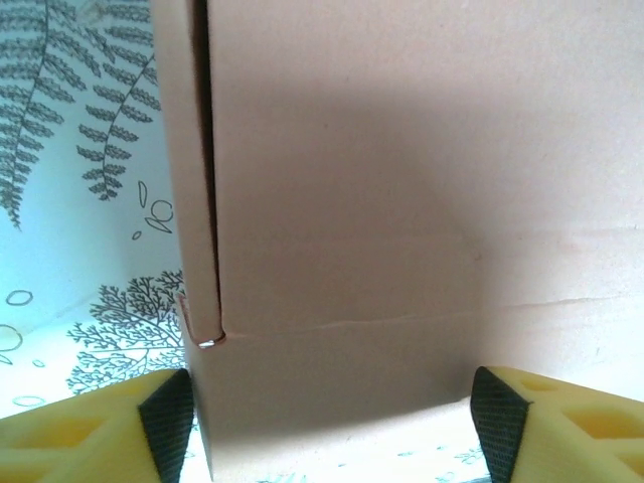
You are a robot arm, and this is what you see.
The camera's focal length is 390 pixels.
Which of the surface at x=530, y=384 and the surface at x=92, y=383 is at the front, depth-wise?
The surface at x=530, y=384.

Which of the surface at x=108, y=403 and the surface at x=398, y=439 is at the front, depth-wise?
The surface at x=108, y=403.

Which of the surface at x=445, y=404 and the surface at x=227, y=311 is at the front, depth-wise?
The surface at x=227, y=311.

Tell me how far it is between the surface at x=398, y=439 and the surface at x=391, y=254. (Unit: mm)
~57 mm.

Find the distance between the surface at x=391, y=254 and the camera. (Unit: mm)
~86 mm.

